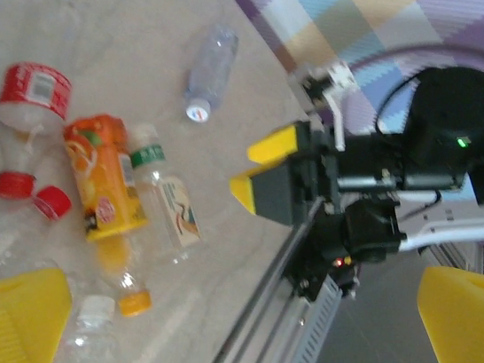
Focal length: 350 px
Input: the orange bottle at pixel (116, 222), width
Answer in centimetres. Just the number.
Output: 5.5
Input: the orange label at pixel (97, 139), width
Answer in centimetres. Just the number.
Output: 5.4
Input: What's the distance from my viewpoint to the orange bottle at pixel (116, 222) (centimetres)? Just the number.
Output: 33.3
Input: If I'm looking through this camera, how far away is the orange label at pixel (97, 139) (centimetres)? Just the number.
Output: 35.0
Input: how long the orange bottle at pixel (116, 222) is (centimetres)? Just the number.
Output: 20.0
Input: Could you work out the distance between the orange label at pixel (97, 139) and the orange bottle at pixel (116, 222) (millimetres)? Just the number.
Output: 85
